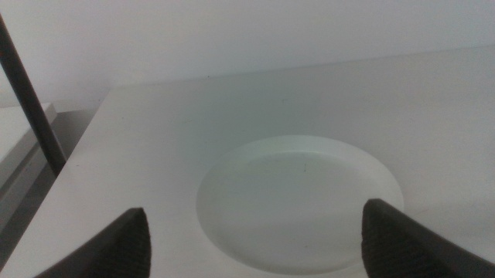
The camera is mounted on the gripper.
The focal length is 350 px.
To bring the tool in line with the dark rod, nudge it left.
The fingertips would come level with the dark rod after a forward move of 268 mm.
